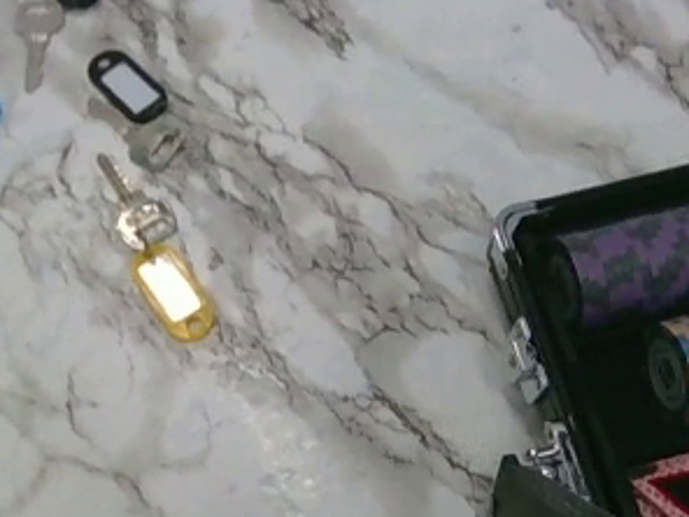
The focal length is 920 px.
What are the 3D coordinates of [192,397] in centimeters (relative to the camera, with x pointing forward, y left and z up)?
(36.9, 6.3, -5.7)

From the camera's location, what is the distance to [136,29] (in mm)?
450

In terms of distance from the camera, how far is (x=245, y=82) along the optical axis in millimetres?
436

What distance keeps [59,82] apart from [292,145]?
0.12 meters

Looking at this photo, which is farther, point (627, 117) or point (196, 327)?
point (627, 117)

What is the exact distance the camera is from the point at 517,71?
438 mm

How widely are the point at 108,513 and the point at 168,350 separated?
7.2 centimetres

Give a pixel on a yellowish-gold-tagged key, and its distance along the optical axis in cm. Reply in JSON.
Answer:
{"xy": [173, 296], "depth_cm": 38.6}

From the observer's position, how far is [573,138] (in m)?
0.42

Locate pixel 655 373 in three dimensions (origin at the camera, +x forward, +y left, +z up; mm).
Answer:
(353, -117, -44)

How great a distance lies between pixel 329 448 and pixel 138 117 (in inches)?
6.95

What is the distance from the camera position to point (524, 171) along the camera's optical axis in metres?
0.41

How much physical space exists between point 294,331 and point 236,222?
5.8cm

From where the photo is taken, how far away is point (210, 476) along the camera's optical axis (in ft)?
1.17

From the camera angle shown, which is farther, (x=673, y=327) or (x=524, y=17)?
(x=524, y=17)

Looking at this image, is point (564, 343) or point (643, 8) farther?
point (643, 8)

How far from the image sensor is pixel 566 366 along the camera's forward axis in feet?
1.09

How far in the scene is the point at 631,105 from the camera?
43.0 cm
